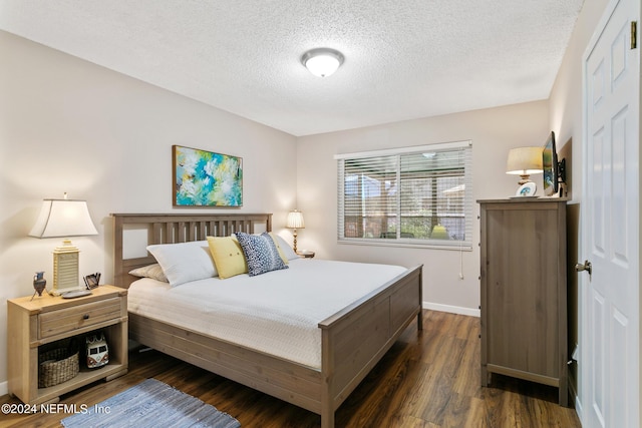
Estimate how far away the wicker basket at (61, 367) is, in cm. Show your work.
Endpoints: (38, 368), (79, 368)
Real span ≈ 28.6 cm
Span in the image = 79 - 38 = 41 px
Focal length ≈ 320 px
Distance from the camera = focal length · real span / span in the image = 320 · 28.6 / 41 = 223.2 cm
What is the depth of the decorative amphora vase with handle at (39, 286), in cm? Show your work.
Endpoints: (40, 271), (39, 296)
Real span ≈ 17.6 cm
Span in the image = √((40 - 39)² + (296 - 271)²) = 25 px
Distance from the camera = focal length · real span / span in the image = 320 · 17.6 / 25 = 225.3 cm
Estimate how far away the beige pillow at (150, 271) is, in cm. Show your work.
Endpoints: (128, 273), (168, 280)
Real span ≈ 35.5 cm
Span in the image = √((168 - 128)² + (280 - 273)²) = 41 px
Distance from the camera = focal length · real span / span in the image = 320 · 35.5 / 41 = 277.1 cm
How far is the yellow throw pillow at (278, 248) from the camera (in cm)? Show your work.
Endpoints: (269, 232), (287, 265)
Real span ≈ 40.4 cm
Span in the image = √((287 - 269)² + (265 - 232)²) = 38 px
Distance from the camera = focal length · real span / span in the image = 320 · 40.4 / 38 = 340.2 cm
